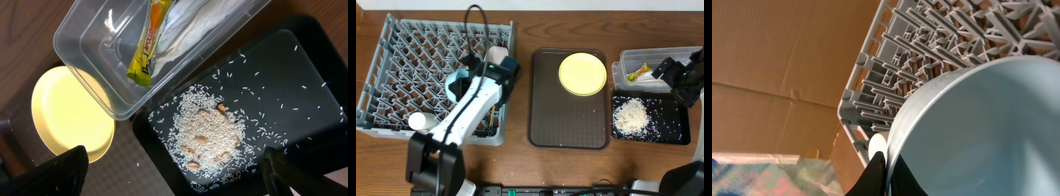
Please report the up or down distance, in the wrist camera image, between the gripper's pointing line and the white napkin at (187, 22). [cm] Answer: 6.5 up
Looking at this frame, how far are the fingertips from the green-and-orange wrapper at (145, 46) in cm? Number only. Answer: 18.2
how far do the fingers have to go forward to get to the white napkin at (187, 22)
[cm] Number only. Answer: 19.0
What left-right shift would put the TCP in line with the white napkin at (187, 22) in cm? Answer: 1.9 right
